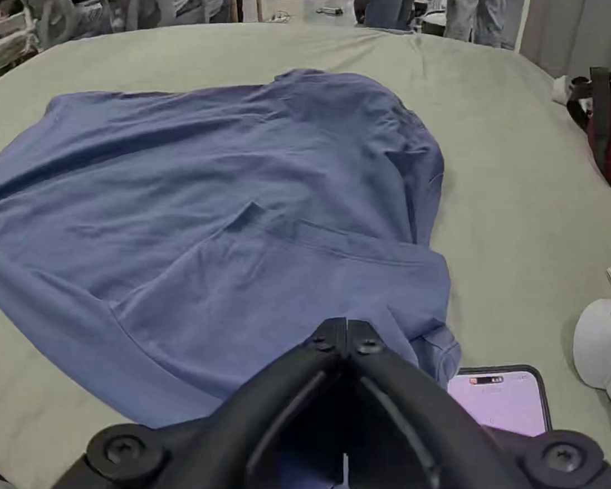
lens-to-surface at (565, 154) distance: 0.33 m
direct distance the surface at (385, 66)–the surface at (87, 116): 0.56 m
closer one (the surface at (366, 140), the surface at (425, 384)): the surface at (425, 384)
distance between the surface at (366, 140) and the surface at (425, 384): 0.29 m
